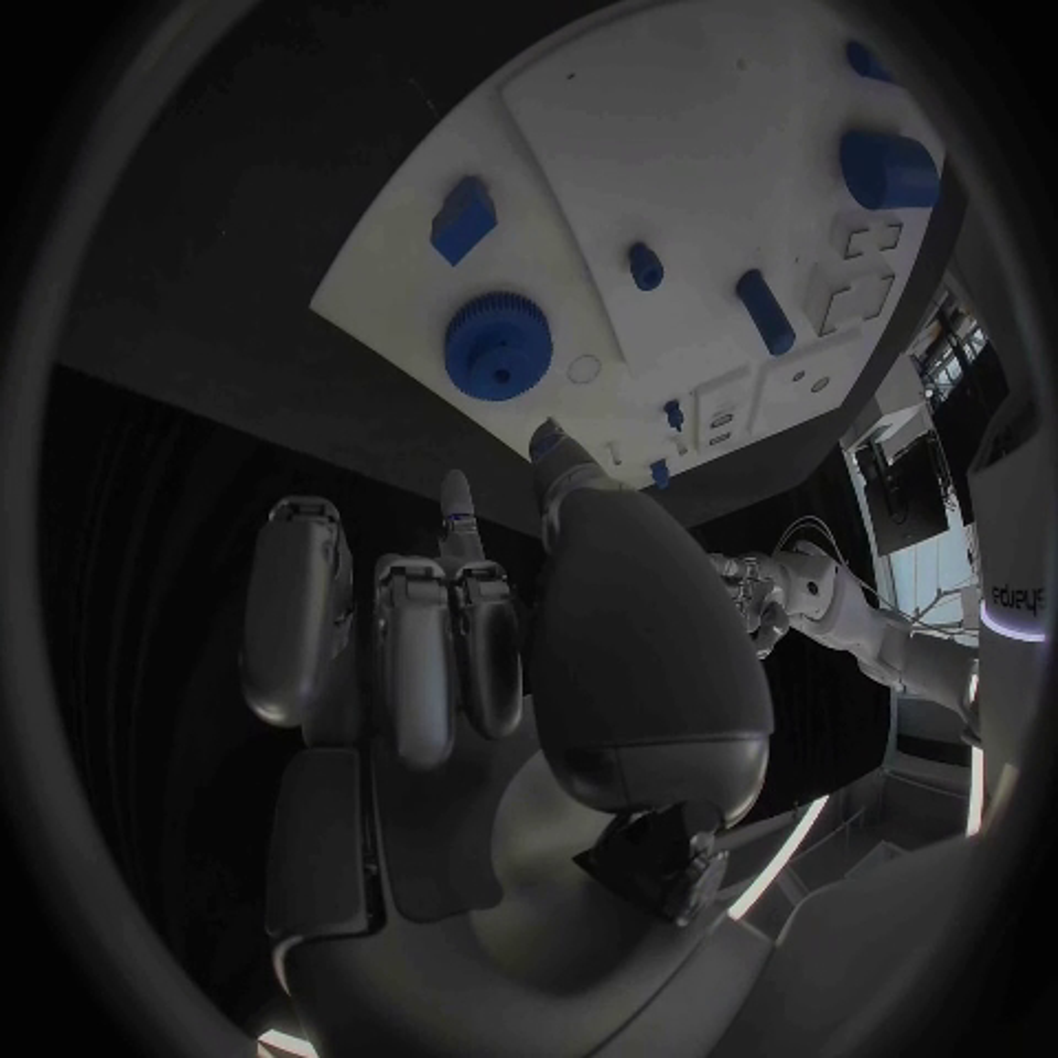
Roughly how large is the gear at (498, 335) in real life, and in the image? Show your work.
Real size ≈ 5.0 cm
Opposite edges: (498, 292), (498, 402)
Apparent size = 402 − 292 = 110 px
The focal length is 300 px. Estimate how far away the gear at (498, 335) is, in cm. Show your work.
Depth = focal length × real size / apparent size = 300 × 5.0 / 110 = 13.6 cm
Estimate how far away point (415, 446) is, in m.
0.24
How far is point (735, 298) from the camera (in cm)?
12.2
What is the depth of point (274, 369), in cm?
13.4
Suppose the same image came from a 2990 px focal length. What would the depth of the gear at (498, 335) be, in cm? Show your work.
Depth = focal length × real size / apparent size = 2990 × 5.0 / 110 = 135.9 cm
